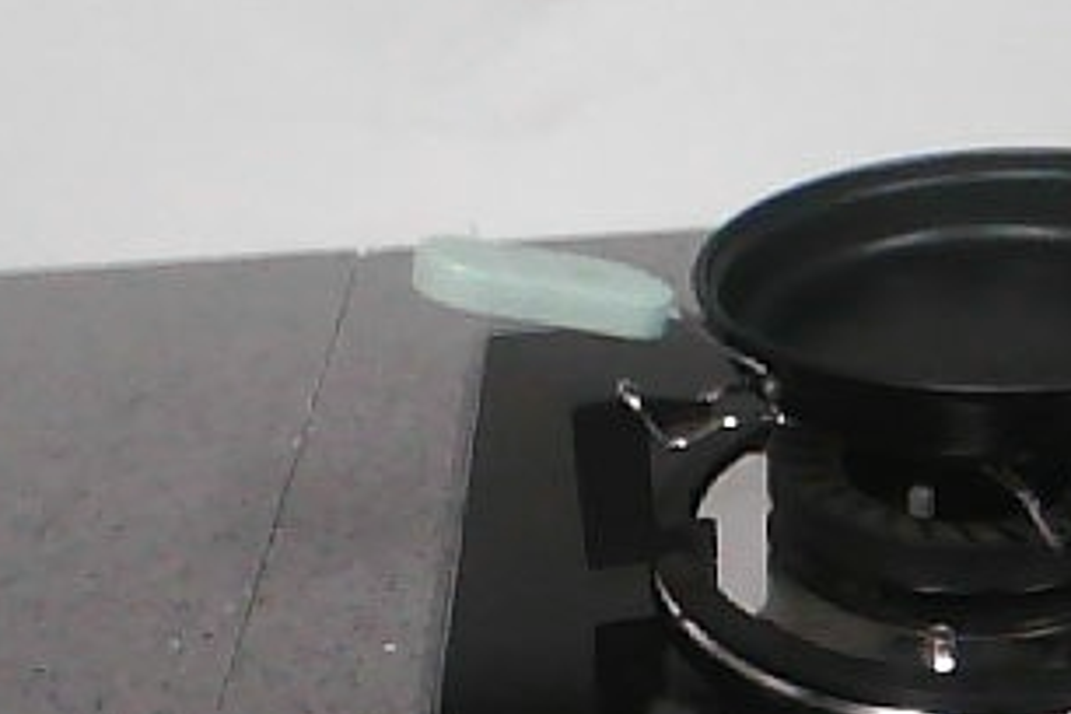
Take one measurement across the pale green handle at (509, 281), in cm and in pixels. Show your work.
True size ≈ 6.4 cm
Endpoints: (416, 266), (675, 309)
Size in pixels = √((675 − 416)² + (309 − 266)²) = 263 px
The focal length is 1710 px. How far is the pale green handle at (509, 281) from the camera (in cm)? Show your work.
Depth = focal length × true size ÷ size in pixels = 1710 × 6.4 ÷ 263 = 41.6 cm
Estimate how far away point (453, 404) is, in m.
0.609
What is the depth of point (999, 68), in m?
0.705
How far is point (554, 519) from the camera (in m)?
0.530
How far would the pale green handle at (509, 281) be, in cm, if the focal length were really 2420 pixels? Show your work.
Depth = focal length × true size ÷ size in pixels = 2420 × 6.4 ÷ 263 = 58.9 cm
